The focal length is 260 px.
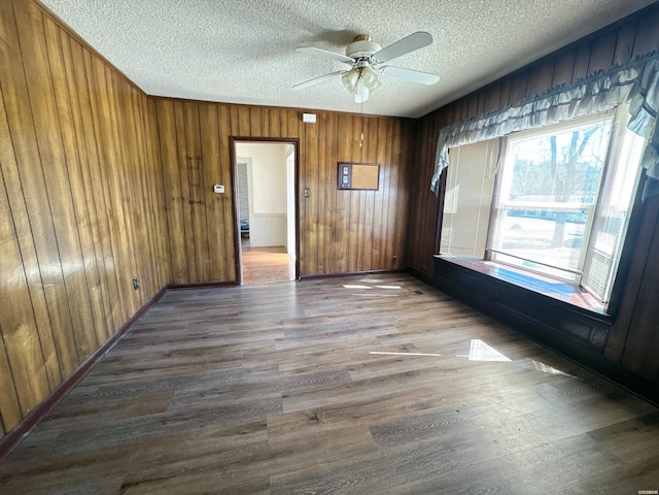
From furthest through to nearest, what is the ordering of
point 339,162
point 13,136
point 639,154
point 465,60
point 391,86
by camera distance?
point 339,162 → point 391,86 → point 465,60 → point 639,154 → point 13,136

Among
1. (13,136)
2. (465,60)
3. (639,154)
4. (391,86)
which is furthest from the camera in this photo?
(391,86)

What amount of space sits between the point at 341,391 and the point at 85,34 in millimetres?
3137

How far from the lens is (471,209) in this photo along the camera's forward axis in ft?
10.9

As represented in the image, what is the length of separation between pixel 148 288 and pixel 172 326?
749 mm

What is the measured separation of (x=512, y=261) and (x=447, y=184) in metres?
1.27

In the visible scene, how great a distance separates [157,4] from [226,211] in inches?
90.9

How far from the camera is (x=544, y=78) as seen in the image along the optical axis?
227 cm

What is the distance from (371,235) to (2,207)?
3.79 m

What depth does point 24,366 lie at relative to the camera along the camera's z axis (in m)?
1.43

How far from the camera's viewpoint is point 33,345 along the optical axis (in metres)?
1.49

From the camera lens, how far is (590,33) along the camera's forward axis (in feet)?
6.32

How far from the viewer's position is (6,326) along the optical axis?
132cm

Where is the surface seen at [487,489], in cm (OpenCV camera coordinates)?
(71, 109, 118)

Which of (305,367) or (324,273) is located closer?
(305,367)

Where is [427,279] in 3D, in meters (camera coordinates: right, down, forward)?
(1.48, 0.49, 3.95)

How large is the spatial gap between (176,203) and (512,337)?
4.14m

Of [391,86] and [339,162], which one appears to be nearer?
[391,86]

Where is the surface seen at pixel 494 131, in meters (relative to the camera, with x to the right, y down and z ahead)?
(1.70, -1.19, 2.69)

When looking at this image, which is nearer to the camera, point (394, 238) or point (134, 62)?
point (134, 62)

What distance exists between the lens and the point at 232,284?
12.6 feet

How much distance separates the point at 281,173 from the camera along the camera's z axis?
21.4 feet

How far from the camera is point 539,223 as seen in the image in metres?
2.61
